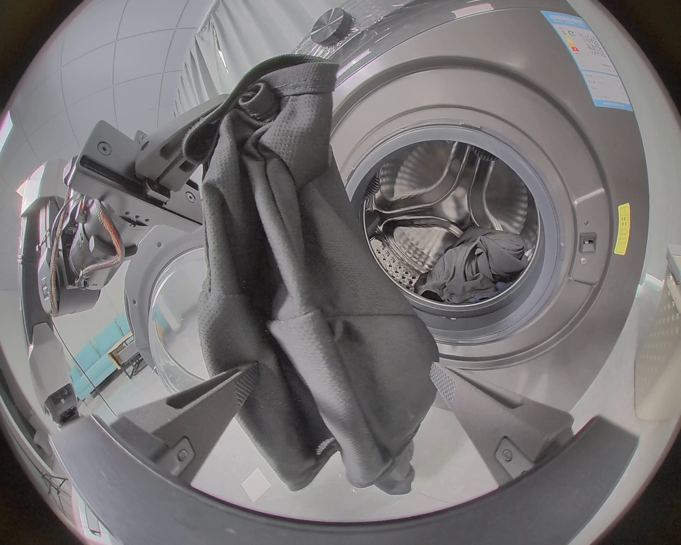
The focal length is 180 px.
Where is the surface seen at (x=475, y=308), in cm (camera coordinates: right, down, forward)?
(24.3, 6.6, 28.5)

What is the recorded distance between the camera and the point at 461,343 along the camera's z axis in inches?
10.36

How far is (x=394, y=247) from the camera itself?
1.971 ft

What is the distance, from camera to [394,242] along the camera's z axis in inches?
23.46

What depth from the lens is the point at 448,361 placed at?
0.301 m

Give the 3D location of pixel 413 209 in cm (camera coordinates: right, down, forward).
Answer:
(20.7, -17.8, 49.3)

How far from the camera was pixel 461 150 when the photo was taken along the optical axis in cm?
33.9

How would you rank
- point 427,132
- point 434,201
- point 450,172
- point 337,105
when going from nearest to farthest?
point 427,132
point 337,105
point 450,172
point 434,201

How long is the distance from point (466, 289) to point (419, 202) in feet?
0.900

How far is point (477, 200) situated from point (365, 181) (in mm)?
314

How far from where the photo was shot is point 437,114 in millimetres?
144

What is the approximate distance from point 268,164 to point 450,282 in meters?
0.383

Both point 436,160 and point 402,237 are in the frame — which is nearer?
point 436,160

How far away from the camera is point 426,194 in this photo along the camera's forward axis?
441 millimetres

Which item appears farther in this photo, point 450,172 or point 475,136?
point 450,172

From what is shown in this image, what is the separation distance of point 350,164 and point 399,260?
415mm

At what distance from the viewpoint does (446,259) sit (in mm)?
370
